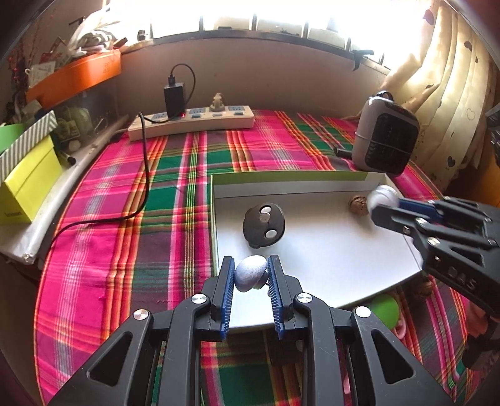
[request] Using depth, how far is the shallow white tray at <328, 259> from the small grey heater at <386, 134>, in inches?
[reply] 8.6 inches
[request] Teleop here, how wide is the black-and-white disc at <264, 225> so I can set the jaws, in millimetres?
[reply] 39 millimetres
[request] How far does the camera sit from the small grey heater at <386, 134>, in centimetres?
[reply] 22.2 centimetres
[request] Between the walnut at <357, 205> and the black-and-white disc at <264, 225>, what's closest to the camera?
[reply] the black-and-white disc
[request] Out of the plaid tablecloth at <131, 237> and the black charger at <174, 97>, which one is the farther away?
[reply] the black charger
